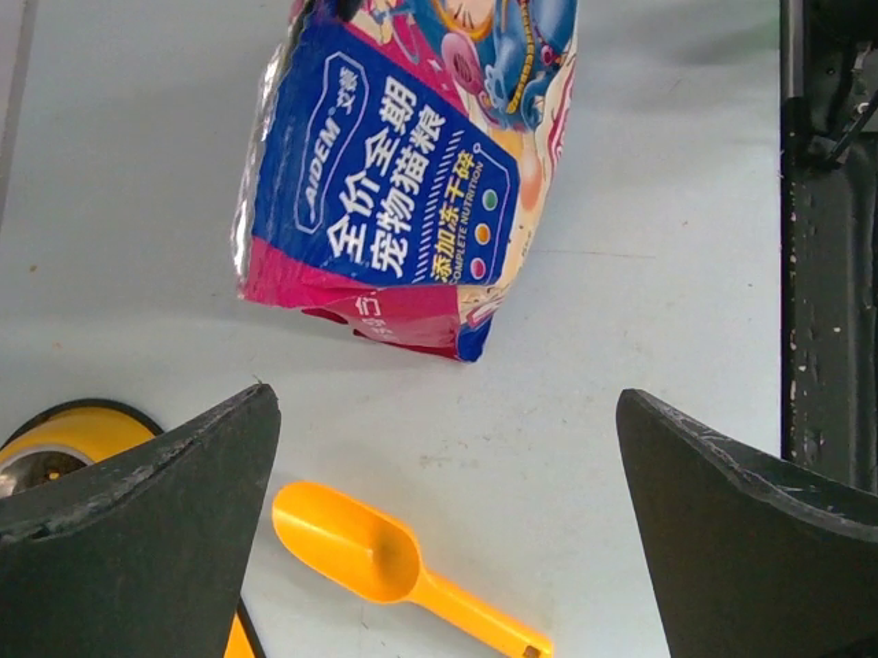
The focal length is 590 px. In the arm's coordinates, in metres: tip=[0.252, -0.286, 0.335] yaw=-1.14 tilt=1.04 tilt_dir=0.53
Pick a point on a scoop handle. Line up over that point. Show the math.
Scoop handle: at (436, 595)
Spot straight below the gripper: (517, 414)
Gap right in the picture ~ -0.058 m
Gap up in the picture ~ -0.129 m
Picture right, in the arm's axes = (cos(yaw), sin(yaw)) = (cos(-1.14), sin(-1.14)) = (0.418, -0.909)
Picture up, in the arm's axes = (-sin(yaw), cos(yaw)) = (0.909, 0.418)
Move = gap right * picture right + gap up * picture up = -0.058 * (0.418, -0.909) + (-0.129) * (0.909, 0.418) = (-0.142, -0.001) m
New position = tip + move = (0.252, -0.286) + (-0.142, -0.001) = (0.110, -0.287) m
Distance to move = sqrt((-0.142)**2 + (-0.001)**2) = 0.142 m
Lined up before moving (within 0.02 m)? 0.142 >= 0.02, so no
